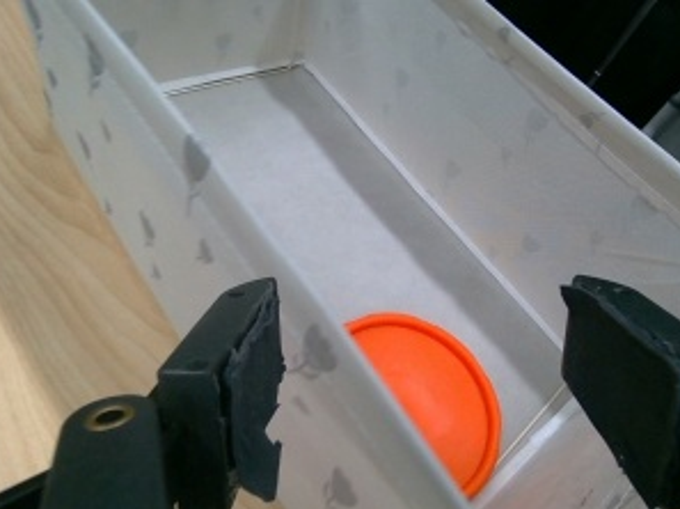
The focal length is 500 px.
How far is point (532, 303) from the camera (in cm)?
46.2
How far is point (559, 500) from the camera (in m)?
0.27
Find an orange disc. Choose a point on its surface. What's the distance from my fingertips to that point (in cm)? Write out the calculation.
Where the fingertips would meet: pixel (420, 304), depth ≈ 11.2 cm
Orange disc: pixel (436, 397), depth ≈ 38.2 cm
Forward = object depth − fingertip depth = 38.2 − 11.2 = 27.0 cm
Right of the fingertips ≈ 3.3 cm
Down from the fingertips ≈ 8.8 cm
Straight-line distance = √(forward² + right² + down²) = √(27.0² + 3.3² + 8.8²) = 28.6 cm
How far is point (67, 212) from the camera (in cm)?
38.3
